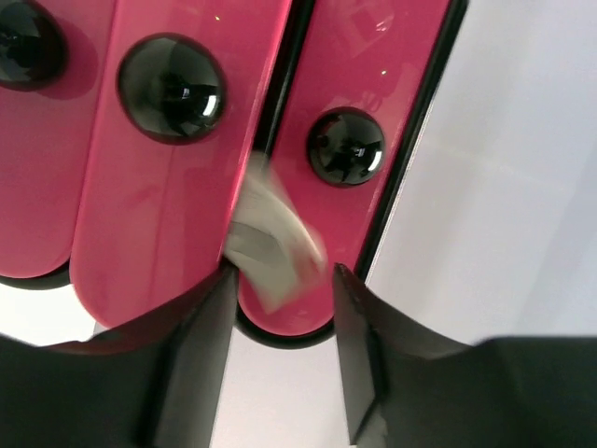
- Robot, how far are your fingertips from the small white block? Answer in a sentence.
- It measures 1.3 cm.
